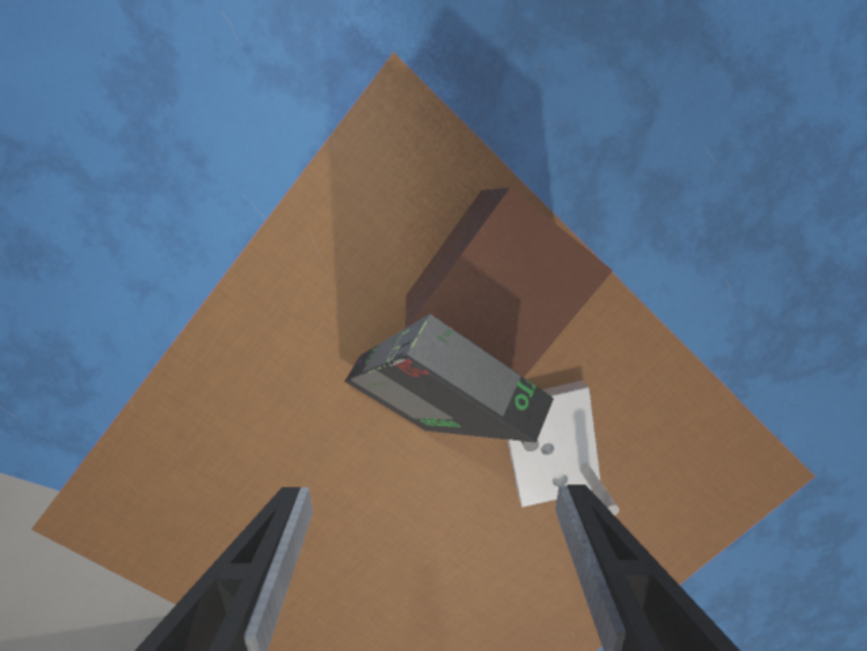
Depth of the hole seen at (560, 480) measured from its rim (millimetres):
4
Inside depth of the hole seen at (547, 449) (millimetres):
5
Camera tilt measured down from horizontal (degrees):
73
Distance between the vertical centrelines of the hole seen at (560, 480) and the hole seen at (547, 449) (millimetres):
27
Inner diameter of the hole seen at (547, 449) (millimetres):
9
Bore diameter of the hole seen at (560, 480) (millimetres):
11
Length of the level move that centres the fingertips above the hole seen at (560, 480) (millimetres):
143
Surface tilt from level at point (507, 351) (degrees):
0
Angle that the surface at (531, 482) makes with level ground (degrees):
0
